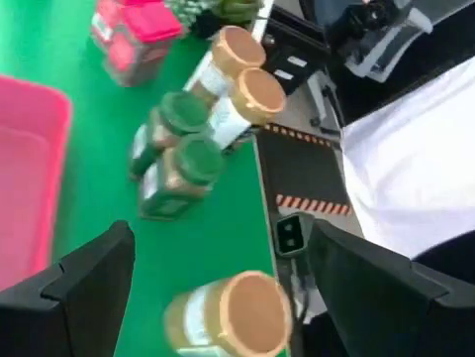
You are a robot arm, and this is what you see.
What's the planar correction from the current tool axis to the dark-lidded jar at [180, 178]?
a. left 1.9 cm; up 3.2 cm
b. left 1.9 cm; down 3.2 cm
b
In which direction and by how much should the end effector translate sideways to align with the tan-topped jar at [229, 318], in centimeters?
Right 1.6 cm
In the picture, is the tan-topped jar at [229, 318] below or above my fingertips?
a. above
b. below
b
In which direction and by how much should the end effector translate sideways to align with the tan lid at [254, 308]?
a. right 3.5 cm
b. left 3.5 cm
a
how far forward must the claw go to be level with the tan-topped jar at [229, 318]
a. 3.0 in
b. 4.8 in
a
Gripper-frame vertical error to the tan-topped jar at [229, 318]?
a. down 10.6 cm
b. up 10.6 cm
a
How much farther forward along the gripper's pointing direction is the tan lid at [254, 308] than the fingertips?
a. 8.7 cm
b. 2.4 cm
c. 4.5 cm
a
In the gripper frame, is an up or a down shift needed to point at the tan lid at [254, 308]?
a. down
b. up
a
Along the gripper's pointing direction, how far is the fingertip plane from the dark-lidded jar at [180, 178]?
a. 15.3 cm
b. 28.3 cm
a
